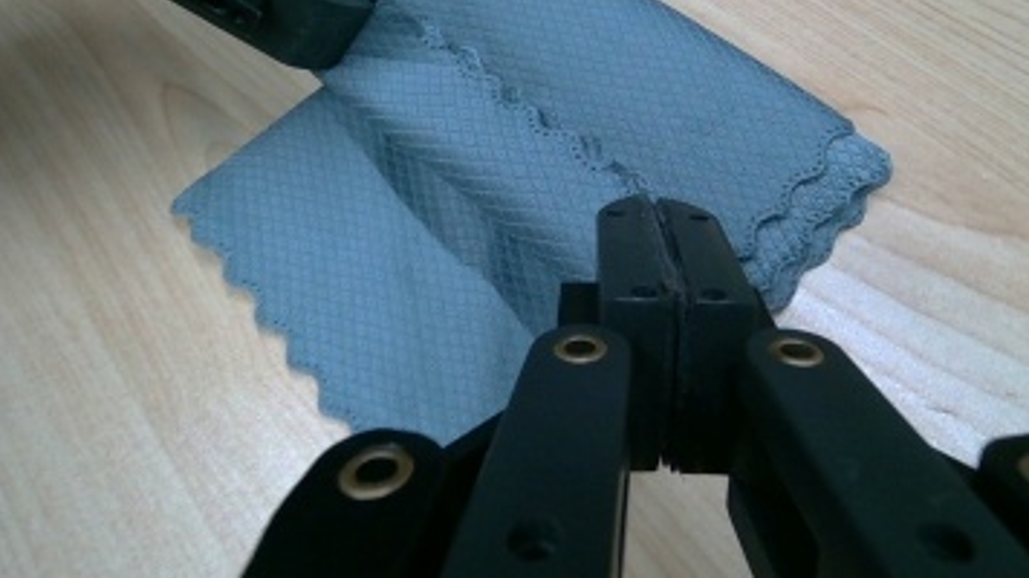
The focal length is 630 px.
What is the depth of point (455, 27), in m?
0.151
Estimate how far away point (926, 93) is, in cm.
16.2
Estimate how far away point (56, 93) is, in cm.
18.5
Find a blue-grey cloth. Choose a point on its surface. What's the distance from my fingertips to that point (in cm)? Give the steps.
Where the fingertips would meet: pixel (649, 279), depth ~ 11.2 cm
Blue-grey cloth: pixel (530, 96), depth ~ 15.3 cm
Forward = object depth - fingertip depth = 15.3 - 11.2 = 4.1 cm
Right of the fingertips ~ -2.6 cm
Down from the fingertips ~ -4.1 cm
Distance = sqrt(forward**2 + right**2 + down**2) = sqrt(4.1**2 + (-2.6)**2 + (-4.1)**2) = 6.4 cm
